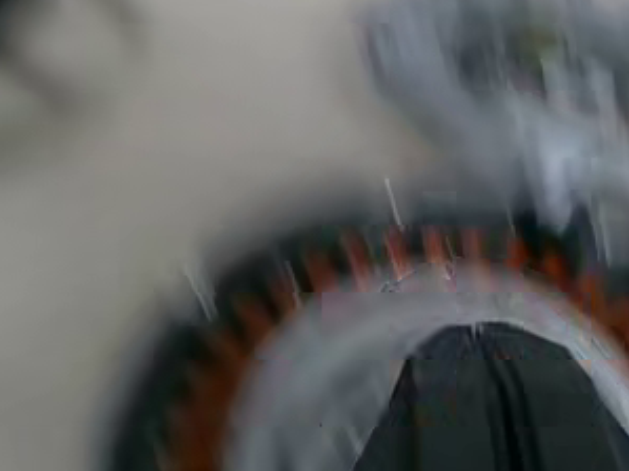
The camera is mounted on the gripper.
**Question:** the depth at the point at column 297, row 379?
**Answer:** Estimated at 11.7cm.

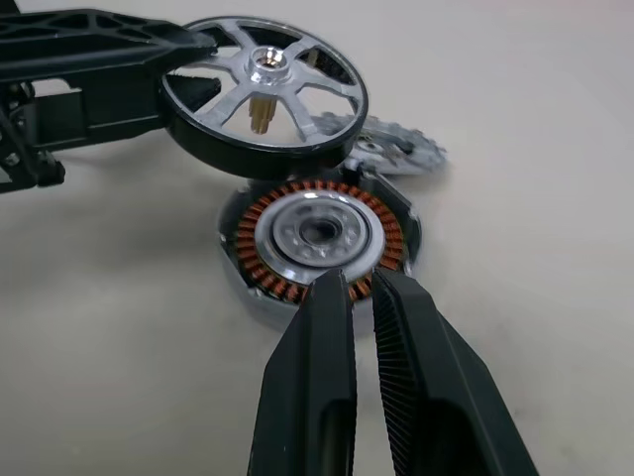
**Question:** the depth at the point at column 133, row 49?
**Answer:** Estimated at 13.2cm.

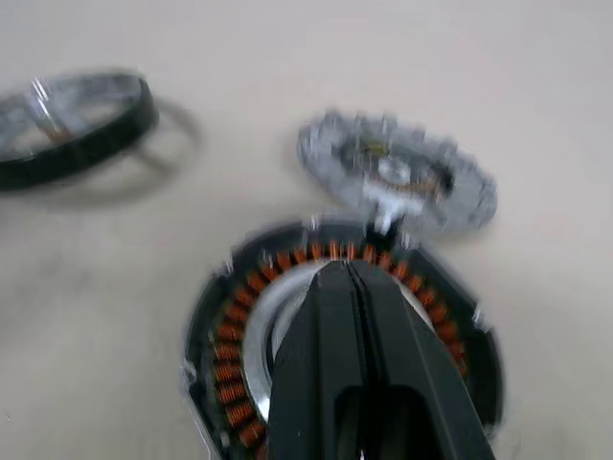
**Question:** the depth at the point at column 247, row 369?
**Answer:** Estimated at 11.1cm.

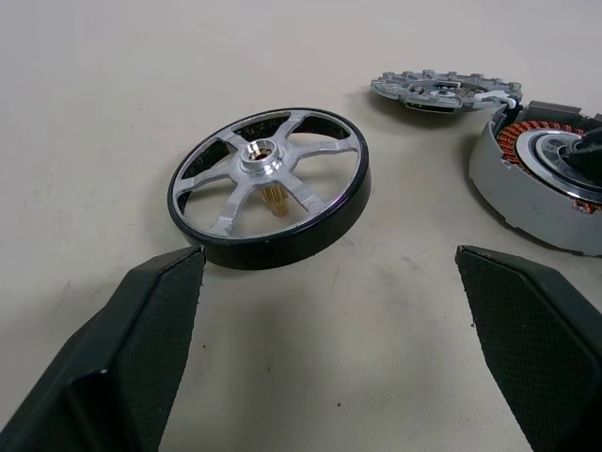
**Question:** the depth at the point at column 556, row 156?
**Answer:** Estimated at 16.9cm.

